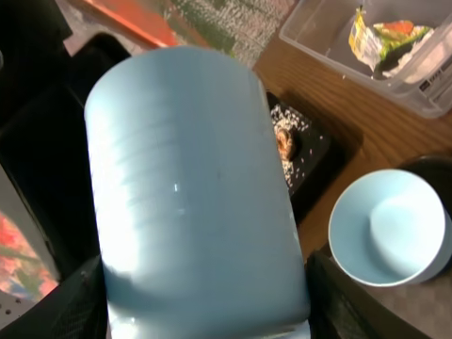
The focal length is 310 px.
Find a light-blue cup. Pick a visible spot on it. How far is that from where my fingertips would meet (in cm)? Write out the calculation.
Where the fingertips would meet: pixel (212, 280), depth ≈ 9.5 cm
Light-blue cup: pixel (390, 225), depth ≈ 33.8 cm
Forward = object depth − fingertip depth = 33.8 − 9.5 = 24.3 cm
Right of the fingertips ≈ 19.8 cm
Down from the fingertips ≈ 2.9 cm
Total distance = √(forward² + right² + down²) = √(24.3² + 19.8² + 2.9²) = 31.5 cm
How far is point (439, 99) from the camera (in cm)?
32.2
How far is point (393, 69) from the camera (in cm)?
39.3
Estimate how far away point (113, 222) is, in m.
0.08
